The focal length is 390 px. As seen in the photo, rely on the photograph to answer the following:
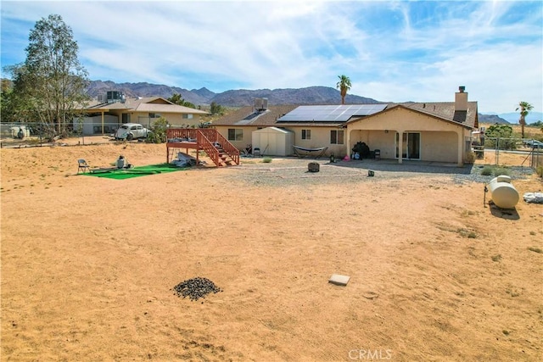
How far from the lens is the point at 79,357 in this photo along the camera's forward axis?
14.9ft

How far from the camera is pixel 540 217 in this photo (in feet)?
35.8

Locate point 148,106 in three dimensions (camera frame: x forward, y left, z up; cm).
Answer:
(4584, 1463, 885)

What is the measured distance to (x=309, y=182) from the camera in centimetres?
1700

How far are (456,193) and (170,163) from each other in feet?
56.7

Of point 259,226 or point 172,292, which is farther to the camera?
point 259,226

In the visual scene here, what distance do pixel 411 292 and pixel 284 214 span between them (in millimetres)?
5378

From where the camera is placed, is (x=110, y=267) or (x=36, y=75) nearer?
(x=110, y=267)

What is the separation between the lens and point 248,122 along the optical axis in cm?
3353

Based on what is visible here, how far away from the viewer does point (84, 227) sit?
996cm

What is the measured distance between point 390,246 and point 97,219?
309 inches

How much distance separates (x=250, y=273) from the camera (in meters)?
7.10

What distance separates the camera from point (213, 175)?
63.8ft

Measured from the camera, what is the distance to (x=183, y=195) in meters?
14.3

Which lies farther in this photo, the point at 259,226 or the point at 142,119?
the point at 142,119

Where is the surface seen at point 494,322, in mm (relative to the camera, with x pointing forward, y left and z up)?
(5379, -3097, -1970)

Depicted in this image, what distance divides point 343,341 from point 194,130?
2069 centimetres

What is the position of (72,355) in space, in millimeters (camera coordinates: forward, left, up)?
(4586, 2359, -2072)

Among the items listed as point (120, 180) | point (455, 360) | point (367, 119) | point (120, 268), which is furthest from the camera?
point (367, 119)

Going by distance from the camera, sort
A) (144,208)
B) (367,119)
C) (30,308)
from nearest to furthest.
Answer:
1. (30,308)
2. (144,208)
3. (367,119)

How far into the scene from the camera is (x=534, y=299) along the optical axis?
6051mm

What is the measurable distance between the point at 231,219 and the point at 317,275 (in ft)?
14.0

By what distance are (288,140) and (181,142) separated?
9342 mm
